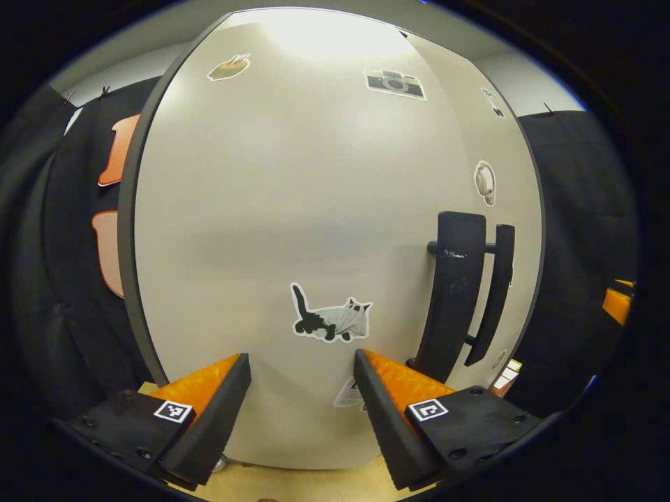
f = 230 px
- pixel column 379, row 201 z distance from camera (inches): 5.7
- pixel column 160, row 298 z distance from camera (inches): 4.7
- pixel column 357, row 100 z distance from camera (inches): 5.4
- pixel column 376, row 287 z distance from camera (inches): 5.9
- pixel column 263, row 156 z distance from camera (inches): 5.0
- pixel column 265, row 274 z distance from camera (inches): 5.3
